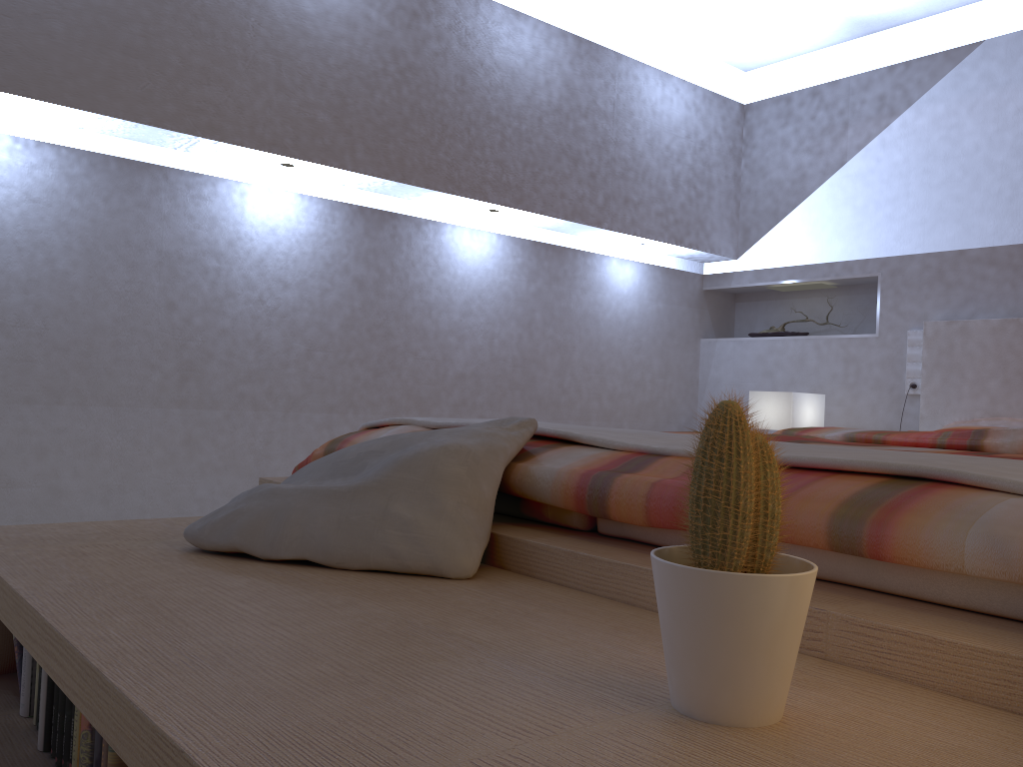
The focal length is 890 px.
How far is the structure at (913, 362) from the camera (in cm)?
395.2
